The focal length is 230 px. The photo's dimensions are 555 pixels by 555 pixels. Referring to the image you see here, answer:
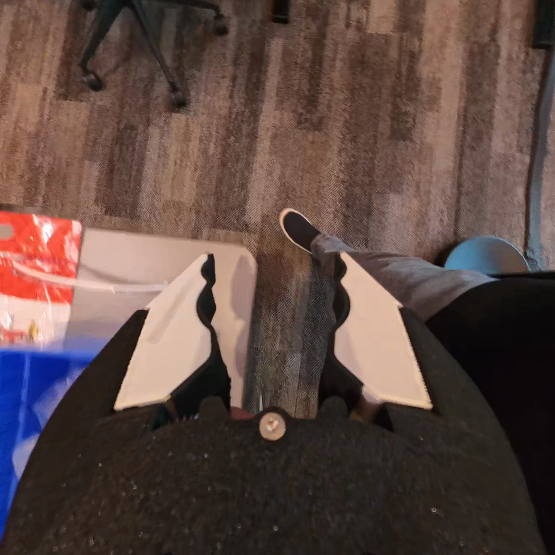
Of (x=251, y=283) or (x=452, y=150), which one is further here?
(x=452, y=150)

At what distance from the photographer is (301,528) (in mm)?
38

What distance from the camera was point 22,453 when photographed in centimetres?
22.0

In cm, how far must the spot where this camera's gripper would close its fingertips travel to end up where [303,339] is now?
92.8

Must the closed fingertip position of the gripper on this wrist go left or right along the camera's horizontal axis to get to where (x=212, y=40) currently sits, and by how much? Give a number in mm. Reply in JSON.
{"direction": "left", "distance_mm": 303}

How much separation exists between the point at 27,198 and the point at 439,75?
1.954 meters

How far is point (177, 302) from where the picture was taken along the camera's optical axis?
0.305ft

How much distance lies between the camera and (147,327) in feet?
0.267

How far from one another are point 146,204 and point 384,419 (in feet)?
3.998

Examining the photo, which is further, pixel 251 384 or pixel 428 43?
pixel 428 43

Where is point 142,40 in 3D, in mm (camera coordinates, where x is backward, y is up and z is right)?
(-1082, 1100, -628)

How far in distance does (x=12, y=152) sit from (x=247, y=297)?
150.6 cm

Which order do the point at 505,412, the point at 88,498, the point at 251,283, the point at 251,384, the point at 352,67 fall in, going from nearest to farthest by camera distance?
the point at 88,498 → the point at 505,412 → the point at 251,283 → the point at 251,384 → the point at 352,67

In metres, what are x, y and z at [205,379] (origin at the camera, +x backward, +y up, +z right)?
(-0.068, -0.029, -0.021)

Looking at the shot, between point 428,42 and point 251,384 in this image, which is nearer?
point 251,384

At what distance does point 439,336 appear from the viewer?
0.238 metres

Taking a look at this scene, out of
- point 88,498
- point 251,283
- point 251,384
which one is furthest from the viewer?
point 251,384

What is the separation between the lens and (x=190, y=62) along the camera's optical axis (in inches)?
42.35

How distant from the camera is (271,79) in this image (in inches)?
42.26

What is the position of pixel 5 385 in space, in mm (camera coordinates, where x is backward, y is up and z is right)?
(-233, -108, -273)

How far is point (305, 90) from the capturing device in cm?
107.2

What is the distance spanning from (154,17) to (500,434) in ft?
5.689

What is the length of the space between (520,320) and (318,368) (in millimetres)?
910

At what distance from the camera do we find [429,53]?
108.0 cm

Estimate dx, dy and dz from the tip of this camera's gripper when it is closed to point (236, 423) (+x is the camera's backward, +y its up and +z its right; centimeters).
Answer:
(10.0, -4.8, -0.9)

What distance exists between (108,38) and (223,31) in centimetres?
54.0

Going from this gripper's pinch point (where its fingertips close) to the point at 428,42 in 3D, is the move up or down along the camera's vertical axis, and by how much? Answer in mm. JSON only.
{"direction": "up", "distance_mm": 1076}
